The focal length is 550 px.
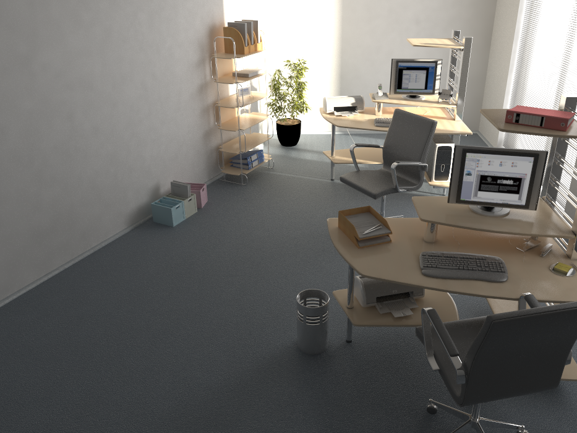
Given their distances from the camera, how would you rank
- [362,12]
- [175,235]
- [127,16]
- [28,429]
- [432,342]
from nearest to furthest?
[432,342] < [28,429] < [127,16] < [175,235] < [362,12]

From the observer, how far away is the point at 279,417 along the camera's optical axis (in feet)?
10.1

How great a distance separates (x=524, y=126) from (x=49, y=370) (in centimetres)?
319

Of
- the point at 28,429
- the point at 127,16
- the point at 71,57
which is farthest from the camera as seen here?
the point at 127,16

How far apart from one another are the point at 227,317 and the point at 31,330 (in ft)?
4.44

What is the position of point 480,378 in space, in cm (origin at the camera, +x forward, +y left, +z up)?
(241, -85, -72)

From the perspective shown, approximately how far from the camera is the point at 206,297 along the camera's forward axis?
4.15 m

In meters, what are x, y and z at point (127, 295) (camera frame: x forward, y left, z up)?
(4.20, 1.22, -0.60)

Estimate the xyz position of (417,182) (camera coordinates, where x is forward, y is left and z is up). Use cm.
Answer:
(476, -113, 29)

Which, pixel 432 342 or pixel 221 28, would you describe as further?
pixel 221 28

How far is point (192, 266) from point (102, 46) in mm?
1932

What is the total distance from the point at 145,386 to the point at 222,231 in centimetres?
201

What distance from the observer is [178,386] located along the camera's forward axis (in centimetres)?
333

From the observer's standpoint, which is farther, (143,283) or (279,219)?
(279,219)

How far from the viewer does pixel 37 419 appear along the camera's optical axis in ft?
10.2

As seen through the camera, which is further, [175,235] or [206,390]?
[175,235]

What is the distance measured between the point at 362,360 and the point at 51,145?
2812mm

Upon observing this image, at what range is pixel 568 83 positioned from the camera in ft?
16.8

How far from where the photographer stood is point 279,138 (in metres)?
7.16

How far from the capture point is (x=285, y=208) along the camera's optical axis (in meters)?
5.52

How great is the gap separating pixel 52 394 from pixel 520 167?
3065mm

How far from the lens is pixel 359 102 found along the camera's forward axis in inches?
233

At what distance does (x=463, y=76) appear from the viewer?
17.9 feet
